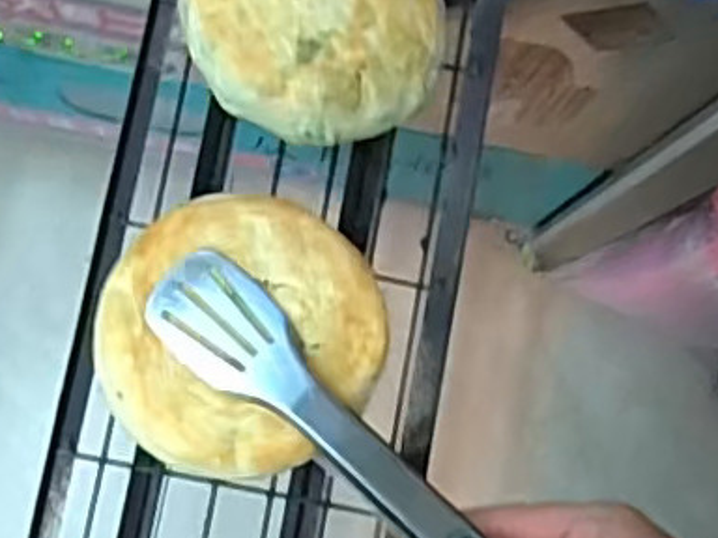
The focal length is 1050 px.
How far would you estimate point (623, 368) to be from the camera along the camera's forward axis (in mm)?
1227

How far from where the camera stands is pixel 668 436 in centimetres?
121.4

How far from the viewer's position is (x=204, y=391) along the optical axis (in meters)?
0.42

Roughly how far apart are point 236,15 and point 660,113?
1.286 ft

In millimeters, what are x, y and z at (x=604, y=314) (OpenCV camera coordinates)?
(281, 52, 1224)

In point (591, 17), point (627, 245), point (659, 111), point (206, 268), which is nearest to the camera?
point (206, 268)

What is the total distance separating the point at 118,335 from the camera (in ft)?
1.38

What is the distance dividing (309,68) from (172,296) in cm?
11.3

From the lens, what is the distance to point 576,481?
47.70 inches

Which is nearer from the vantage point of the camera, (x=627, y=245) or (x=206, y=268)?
(x=206, y=268)

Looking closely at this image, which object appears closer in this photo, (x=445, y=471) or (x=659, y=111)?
(x=659, y=111)

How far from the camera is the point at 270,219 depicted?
43.6 cm

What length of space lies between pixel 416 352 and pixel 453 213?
68mm

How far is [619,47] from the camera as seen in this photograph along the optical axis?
2.032 feet

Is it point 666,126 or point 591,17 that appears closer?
point 591,17

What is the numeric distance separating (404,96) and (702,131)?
0.31 metres

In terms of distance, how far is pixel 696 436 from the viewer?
1.20 metres

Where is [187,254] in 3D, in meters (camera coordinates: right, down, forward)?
(-0.070, -0.006, 0.429)

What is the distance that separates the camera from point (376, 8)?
18.05 inches

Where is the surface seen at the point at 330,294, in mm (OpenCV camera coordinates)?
(-12, 10, 432)

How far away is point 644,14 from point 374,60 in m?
0.19

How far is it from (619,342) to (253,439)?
0.88 meters

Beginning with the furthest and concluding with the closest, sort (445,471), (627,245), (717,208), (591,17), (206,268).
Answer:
(445,471), (627,245), (717,208), (591,17), (206,268)
